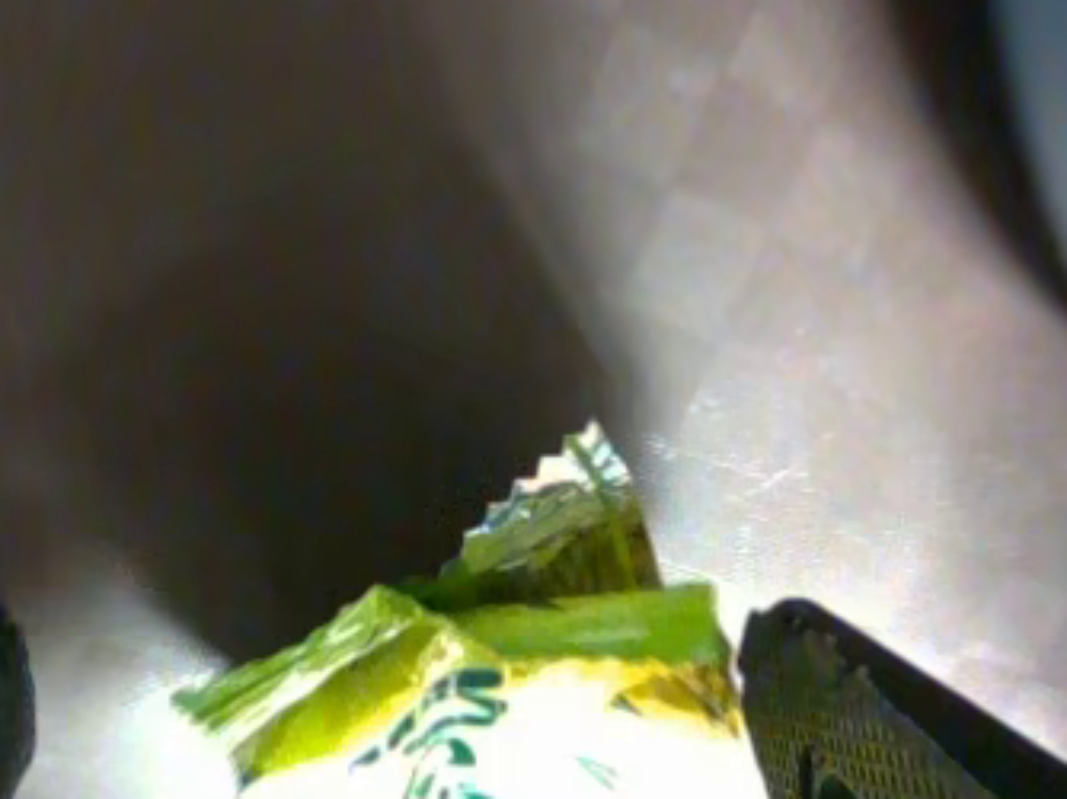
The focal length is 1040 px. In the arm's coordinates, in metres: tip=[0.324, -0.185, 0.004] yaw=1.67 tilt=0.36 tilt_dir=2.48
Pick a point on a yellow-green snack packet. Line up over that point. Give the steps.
Yellow-green snack packet: pixel (509, 714)
Where the gripper would land: (371, 659)
Error right in the image ≈ 0.011 m
Error up in the image ≈ -0.003 m
Image right, in the arm's axes = (cos(yaw), sin(yaw)) = (cos(1.67), sin(1.67)) = (-0.099, 0.995)
Image up, in the arm's axes = (-sin(yaw), cos(yaw)) = (-0.995, -0.099)
Move = error right × image right + error up × image up = 0.011 × (-0.099, 0.995) + (-0.003) × (-0.995, -0.099) = (0.002, 0.011) m
Target = tip + move = (0.324, -0.185) + (0.002, 0.011) = (0.326, -0.174) m
Distance to move = √(0.002² + 0.011²) = 0.011 m
Already lined up (within 0.02 m)? 0.011 < 0.02, so yes
